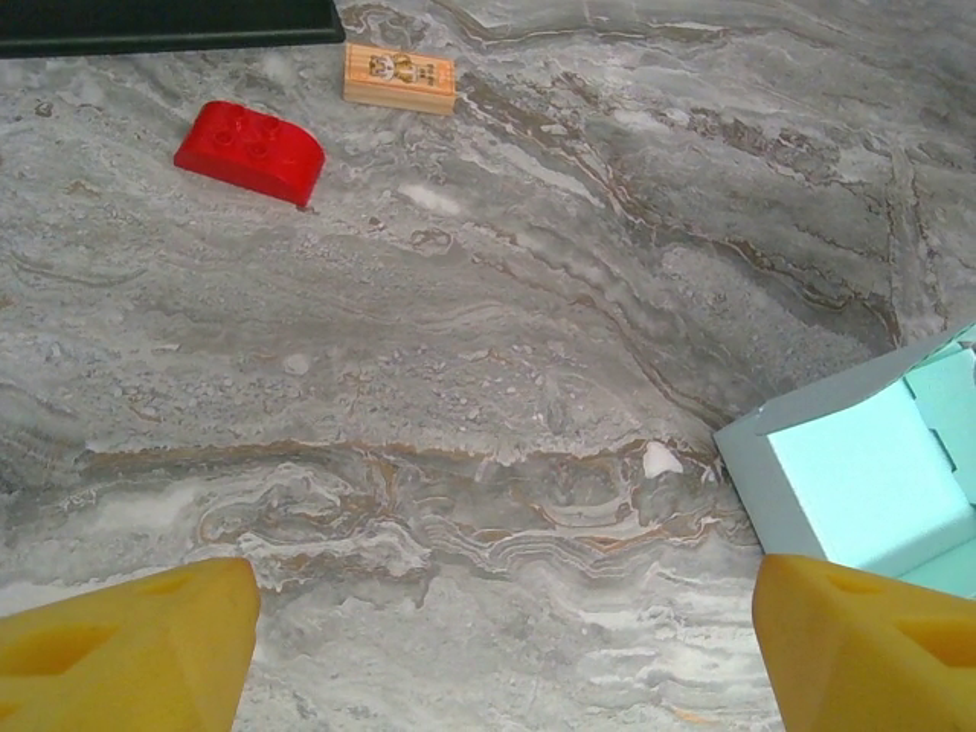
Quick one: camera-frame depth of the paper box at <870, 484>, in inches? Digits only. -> 12.8
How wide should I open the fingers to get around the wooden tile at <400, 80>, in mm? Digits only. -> 30
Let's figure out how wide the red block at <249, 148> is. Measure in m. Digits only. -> 0.036
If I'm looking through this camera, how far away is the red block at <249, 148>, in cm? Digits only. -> 27.7
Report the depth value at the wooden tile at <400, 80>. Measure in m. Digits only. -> 0.323
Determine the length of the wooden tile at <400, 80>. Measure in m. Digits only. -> 0.060
